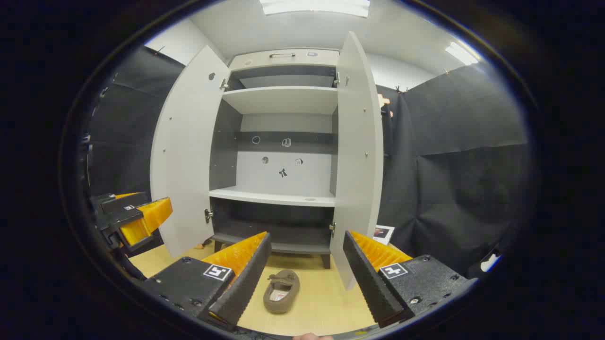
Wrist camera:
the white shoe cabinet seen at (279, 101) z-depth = 58 centimeters.
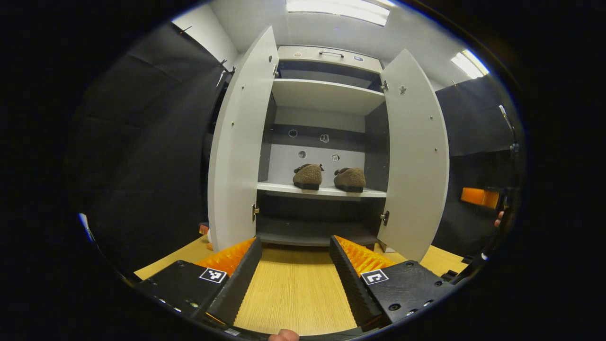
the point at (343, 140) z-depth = 77 centimeters.
